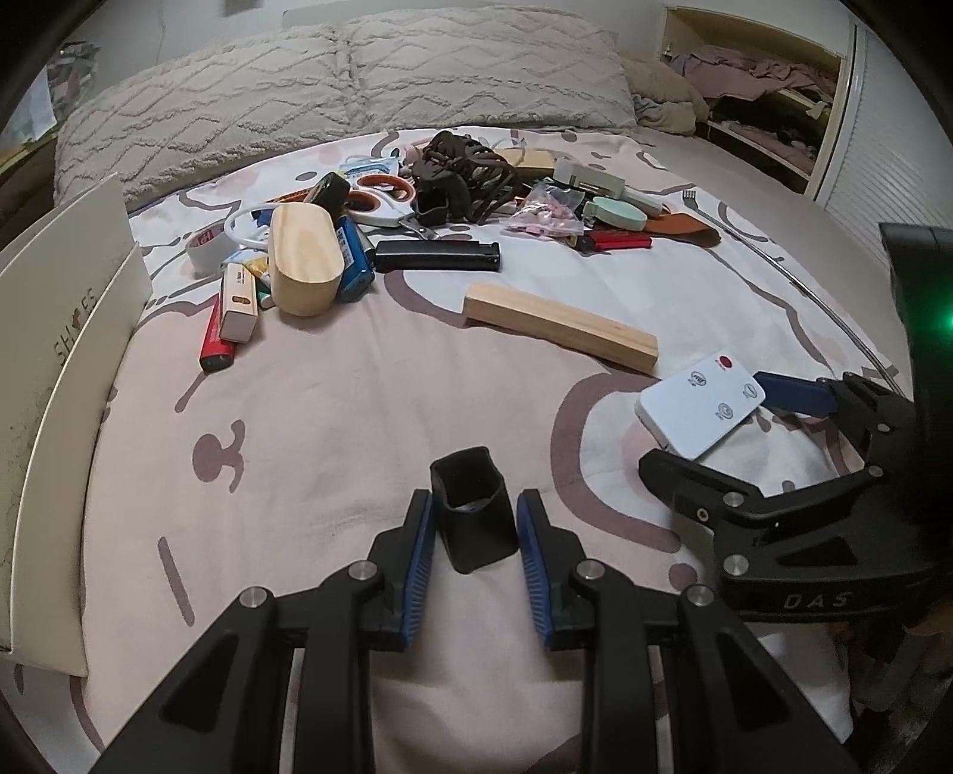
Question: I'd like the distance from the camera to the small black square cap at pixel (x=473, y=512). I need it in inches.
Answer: 4.0

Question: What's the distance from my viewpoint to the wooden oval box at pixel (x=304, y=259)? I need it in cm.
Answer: 16.7

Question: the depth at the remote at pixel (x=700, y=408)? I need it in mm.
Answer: 148

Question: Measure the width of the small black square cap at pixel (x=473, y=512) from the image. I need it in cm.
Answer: 2.3

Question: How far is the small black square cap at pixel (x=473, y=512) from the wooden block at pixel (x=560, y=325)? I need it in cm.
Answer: 9.9

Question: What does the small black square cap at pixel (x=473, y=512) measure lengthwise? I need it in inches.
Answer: 1.5

